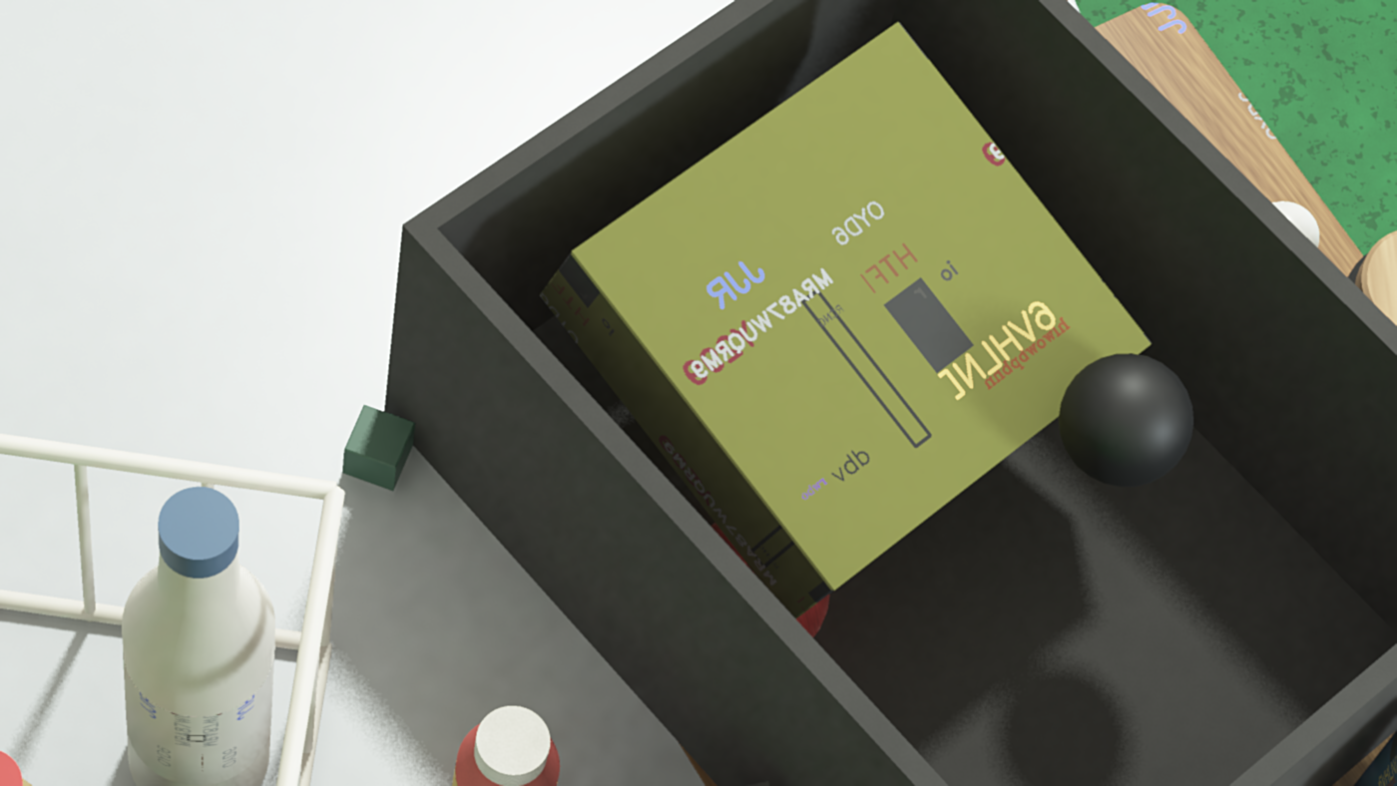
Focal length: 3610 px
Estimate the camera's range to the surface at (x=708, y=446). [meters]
1.49 m
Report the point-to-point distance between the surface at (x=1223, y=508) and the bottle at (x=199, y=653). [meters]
0.51 m
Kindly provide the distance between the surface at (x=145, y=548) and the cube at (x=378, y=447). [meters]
0.11 m
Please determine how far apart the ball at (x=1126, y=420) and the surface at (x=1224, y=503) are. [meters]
0.19 m
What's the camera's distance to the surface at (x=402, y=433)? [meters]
1.59 m
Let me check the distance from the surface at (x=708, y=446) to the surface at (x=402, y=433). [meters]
0.17 m
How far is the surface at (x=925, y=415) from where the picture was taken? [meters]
1.51 m
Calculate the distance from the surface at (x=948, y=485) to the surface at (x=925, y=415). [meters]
0.03 m
